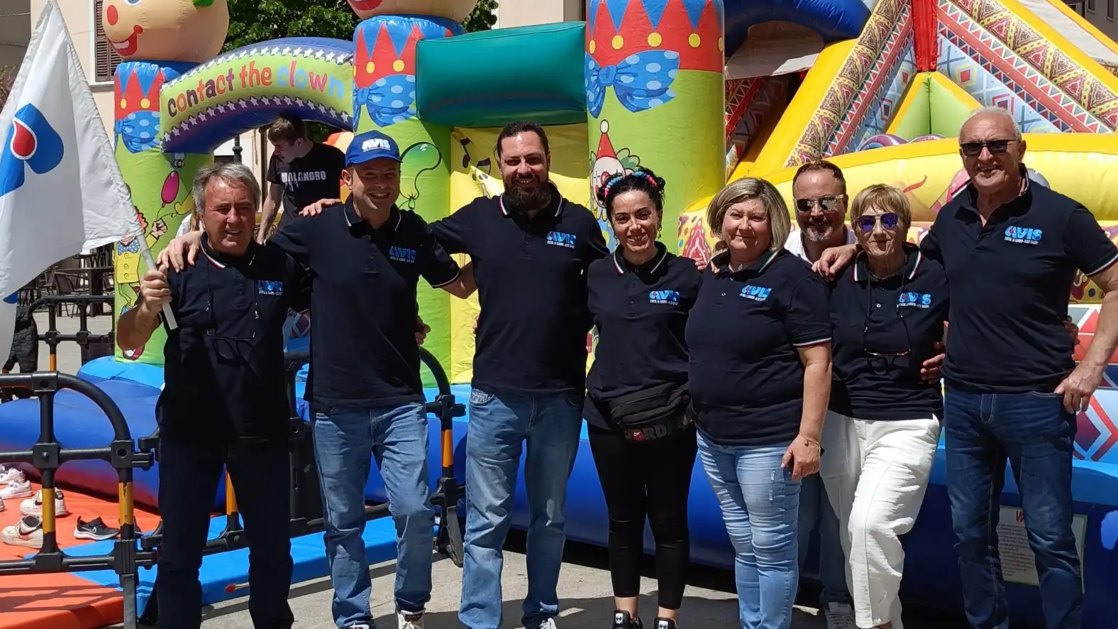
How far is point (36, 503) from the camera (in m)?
5.58
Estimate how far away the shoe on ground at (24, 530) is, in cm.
528.1
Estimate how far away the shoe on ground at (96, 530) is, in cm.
528.5
